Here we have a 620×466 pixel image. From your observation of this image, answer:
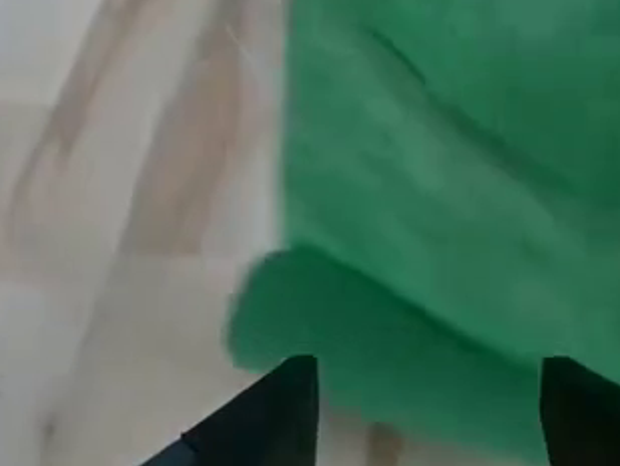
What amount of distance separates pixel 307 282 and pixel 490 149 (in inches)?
3.16

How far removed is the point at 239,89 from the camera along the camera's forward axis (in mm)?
266

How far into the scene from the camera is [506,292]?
0.194 m

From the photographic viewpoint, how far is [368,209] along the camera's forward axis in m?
0.214

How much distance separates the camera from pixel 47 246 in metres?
0.226

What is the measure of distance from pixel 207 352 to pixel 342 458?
5.2 cm

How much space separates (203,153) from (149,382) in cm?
9.1

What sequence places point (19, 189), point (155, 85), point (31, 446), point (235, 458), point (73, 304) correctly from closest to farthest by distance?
point (235, 458) < point (31, 446) < point (73, 304) < point (19, 189) < point (155, 85)

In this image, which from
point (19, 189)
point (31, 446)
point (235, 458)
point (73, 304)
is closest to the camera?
point (235, 458)

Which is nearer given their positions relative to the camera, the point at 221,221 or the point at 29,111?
the point at 221,221

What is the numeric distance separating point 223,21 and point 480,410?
203mm

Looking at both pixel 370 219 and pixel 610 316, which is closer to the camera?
pixel 610 316

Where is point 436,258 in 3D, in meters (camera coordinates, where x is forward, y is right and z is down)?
(0.202, 0.040, 0.008)

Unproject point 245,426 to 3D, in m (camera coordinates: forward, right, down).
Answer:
(0.078, -0.008, 0.023)

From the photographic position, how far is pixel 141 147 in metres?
0.250

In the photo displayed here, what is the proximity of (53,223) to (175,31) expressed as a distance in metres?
0.107

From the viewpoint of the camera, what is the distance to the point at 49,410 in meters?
0.190

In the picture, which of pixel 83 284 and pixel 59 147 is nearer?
pixel 83 284

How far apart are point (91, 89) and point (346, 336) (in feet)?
0.503

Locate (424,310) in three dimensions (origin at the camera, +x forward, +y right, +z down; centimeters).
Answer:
(19.3, 3.5, 2.3)

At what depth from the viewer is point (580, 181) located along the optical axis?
0.217m

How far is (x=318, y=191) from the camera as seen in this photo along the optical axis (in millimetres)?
220

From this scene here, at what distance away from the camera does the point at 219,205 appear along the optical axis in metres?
0.231
